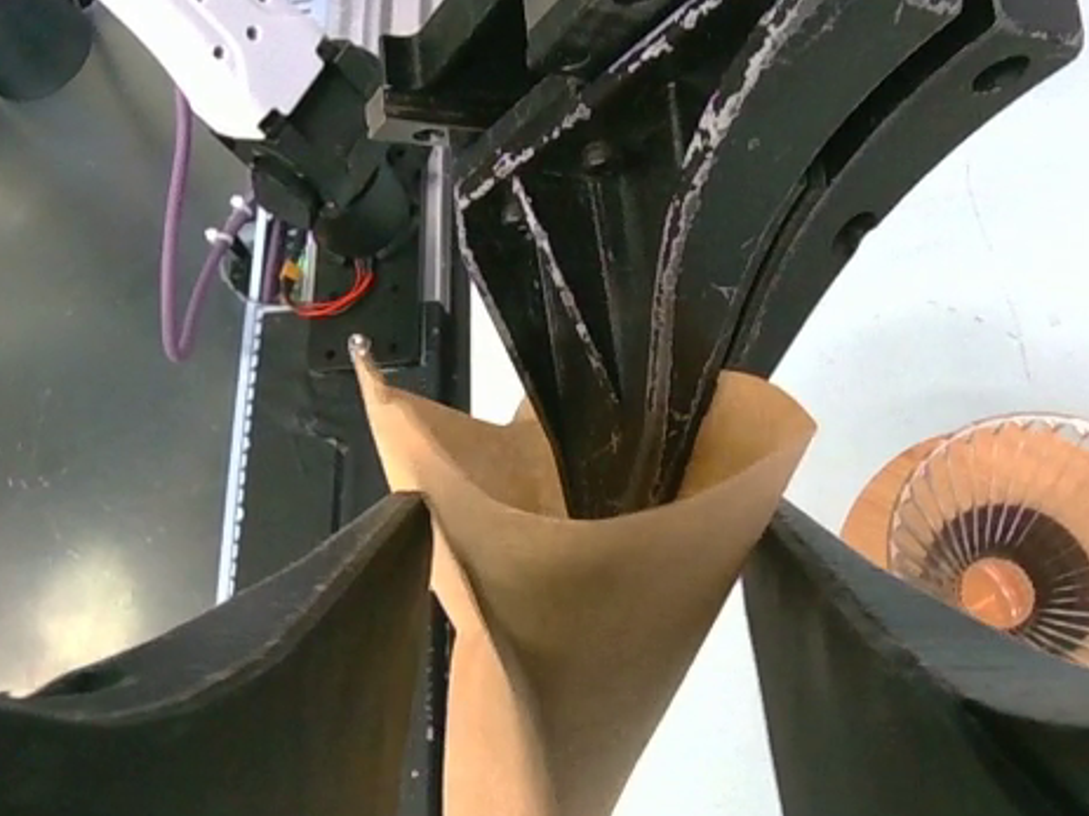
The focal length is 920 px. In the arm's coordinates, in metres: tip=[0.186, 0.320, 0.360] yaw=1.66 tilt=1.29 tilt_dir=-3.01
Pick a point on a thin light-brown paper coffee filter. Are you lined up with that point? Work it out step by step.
Thin light-brown paper coffee filter: at (584, 617)
Spot straight below the gripper: (691, 704)
Gap right in the image: about 0.004 m
Gap up in the image: about -0.021 m, after correcting for the viewing angle (in raw pixels, the point is above the landing spot)
Image right, in the arm's axes = (cos(yaw), sin(yaw)) = (cos(1.66), sin(1.66)) = (-0.089, 0.996)
Image up, in the arm's axes = (-sin(yaw), cos(yaw)) = (-0.996, -0.089)
Move = gap right * image right + gap up * image up = 0.004 * (-0.089, 0.996) + (-0.021) * (-0.996, -0.089) = (0.021, 0.006) m
Goal = tip + move = (0.186, 0.320) + (0.021, 0.006) = (0.207, 0.326) m
Distance to move = sqrt(0.021^2 + 0.006^2) = 0.022 m
Lined up (within 0.02 m)? 0.022 >= 0.02, so no
